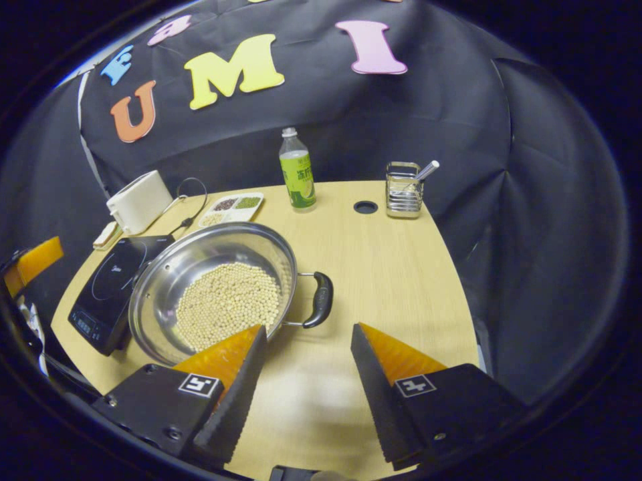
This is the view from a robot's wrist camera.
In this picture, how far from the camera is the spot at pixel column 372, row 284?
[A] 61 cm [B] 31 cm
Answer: B
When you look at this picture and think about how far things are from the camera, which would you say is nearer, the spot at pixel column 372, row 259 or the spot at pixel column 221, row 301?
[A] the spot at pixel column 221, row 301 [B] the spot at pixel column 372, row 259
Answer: A
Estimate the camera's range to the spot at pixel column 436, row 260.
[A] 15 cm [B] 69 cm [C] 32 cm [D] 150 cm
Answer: C
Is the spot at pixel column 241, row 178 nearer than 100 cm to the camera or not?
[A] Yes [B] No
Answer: A
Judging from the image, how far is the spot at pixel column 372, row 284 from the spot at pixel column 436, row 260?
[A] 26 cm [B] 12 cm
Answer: B
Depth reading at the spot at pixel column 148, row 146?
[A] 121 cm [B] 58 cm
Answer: B
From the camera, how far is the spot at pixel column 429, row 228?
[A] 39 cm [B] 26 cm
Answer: A
